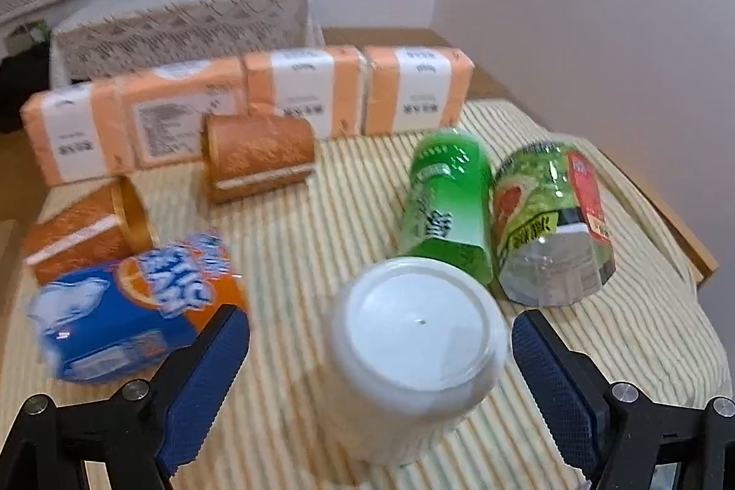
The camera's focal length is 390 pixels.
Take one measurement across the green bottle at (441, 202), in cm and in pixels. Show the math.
Actual size ≈ 5.8 cm
Opposite edges: (407, 197), (488, 210)
Size in pixels = sqrt((488 - 407)^2 + (210 - 197)^2) = 82 px
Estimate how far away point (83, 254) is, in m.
0.186
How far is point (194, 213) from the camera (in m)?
0.293
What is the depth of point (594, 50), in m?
0.927
